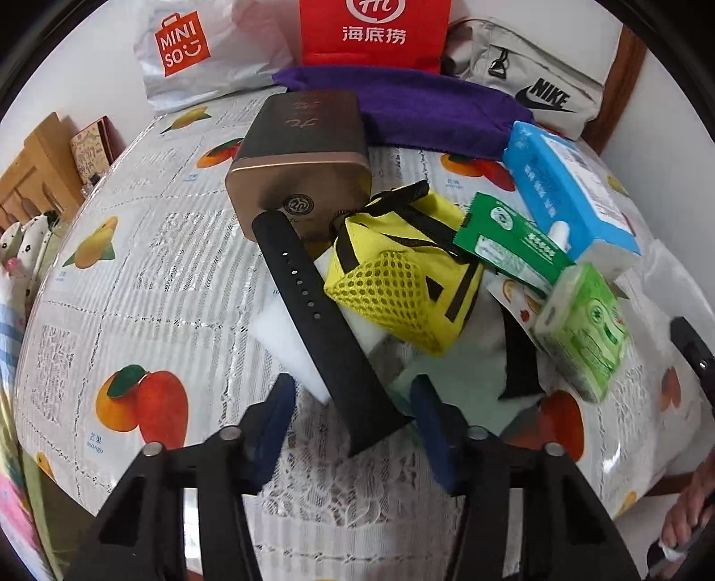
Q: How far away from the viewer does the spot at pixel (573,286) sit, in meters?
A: Approximately 0.109 meters.
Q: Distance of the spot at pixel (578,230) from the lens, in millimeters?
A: Around 145 millimeters.
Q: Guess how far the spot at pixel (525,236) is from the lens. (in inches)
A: 5.6 inches, roughly.
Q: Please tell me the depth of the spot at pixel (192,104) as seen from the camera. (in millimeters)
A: 294 millimeters from the camera.
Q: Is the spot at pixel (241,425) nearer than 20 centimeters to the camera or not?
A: Yes.
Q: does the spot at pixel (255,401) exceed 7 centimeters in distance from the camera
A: Yes.
